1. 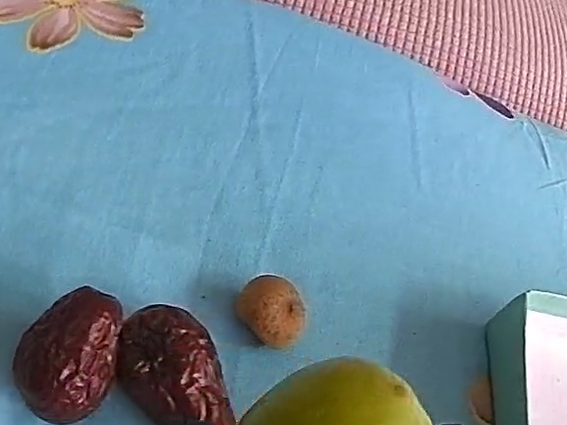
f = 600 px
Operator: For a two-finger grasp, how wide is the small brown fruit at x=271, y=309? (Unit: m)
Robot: 0.03 meters
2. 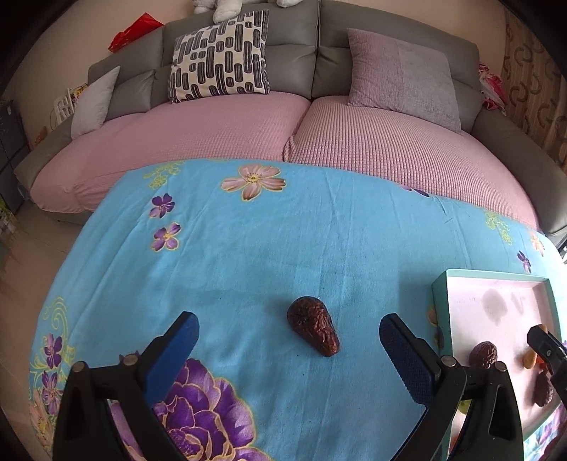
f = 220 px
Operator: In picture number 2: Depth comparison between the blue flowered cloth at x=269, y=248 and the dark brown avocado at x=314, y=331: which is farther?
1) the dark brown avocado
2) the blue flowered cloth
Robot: 2
